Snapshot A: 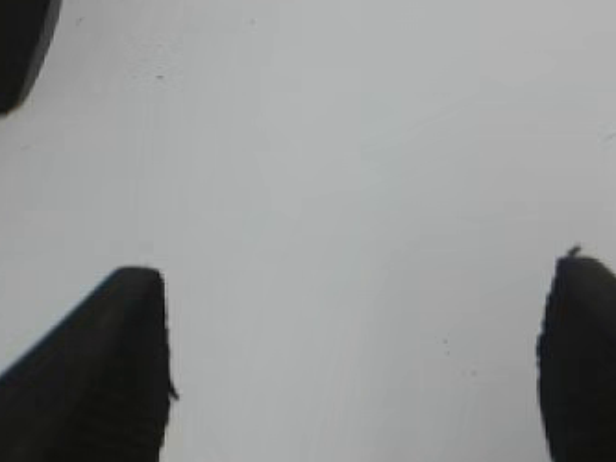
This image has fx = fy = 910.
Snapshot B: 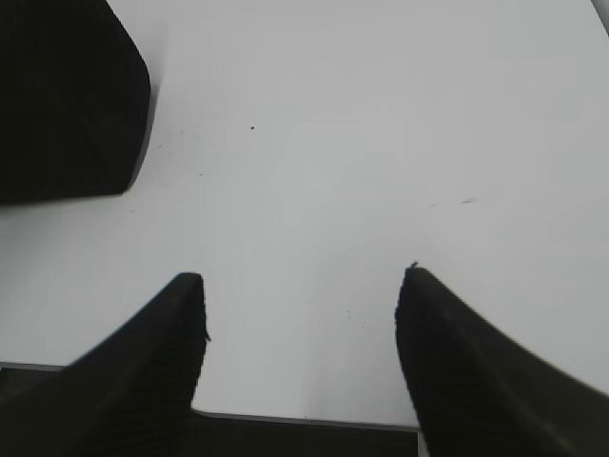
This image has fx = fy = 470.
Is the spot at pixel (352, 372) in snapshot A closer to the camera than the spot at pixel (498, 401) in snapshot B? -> No
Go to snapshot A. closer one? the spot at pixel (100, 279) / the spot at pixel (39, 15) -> spot at pixel (100, 279)
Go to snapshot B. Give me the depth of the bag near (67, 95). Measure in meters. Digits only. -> 0.349
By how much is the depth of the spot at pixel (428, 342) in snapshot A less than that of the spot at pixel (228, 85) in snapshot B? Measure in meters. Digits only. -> 0.146
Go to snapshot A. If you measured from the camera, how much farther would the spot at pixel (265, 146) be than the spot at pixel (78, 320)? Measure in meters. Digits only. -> 0.290
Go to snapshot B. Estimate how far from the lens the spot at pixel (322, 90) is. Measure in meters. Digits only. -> 0.466
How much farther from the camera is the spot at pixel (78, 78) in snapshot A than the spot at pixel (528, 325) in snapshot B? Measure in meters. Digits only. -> 0.115
